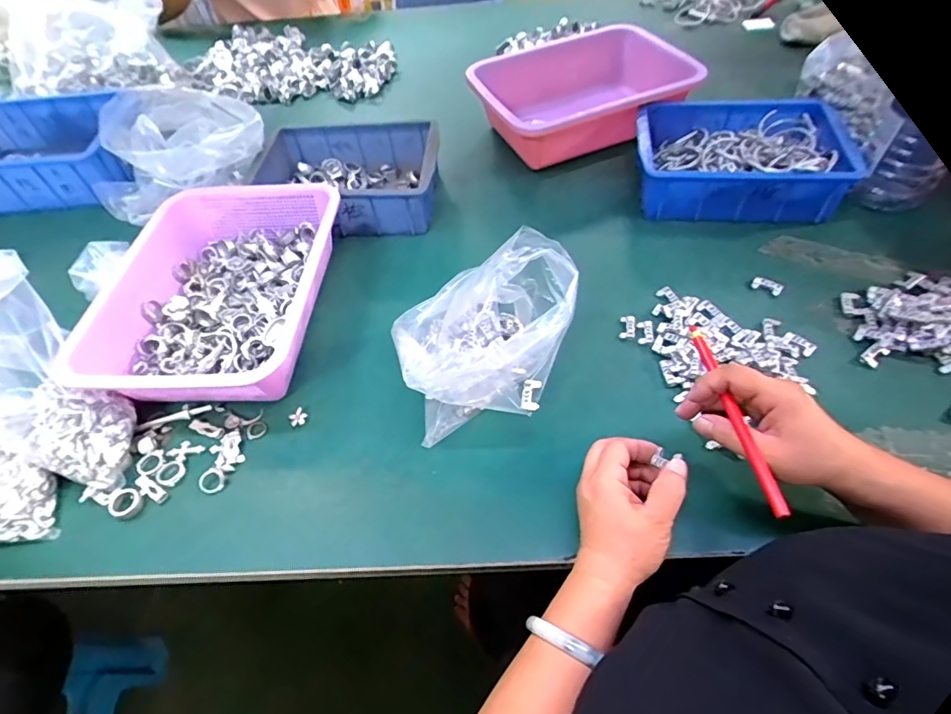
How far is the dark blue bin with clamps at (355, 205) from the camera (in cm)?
71.3
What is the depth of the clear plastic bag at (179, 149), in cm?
73.1
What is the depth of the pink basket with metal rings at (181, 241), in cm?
57.1
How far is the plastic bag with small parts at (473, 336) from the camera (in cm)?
49.0
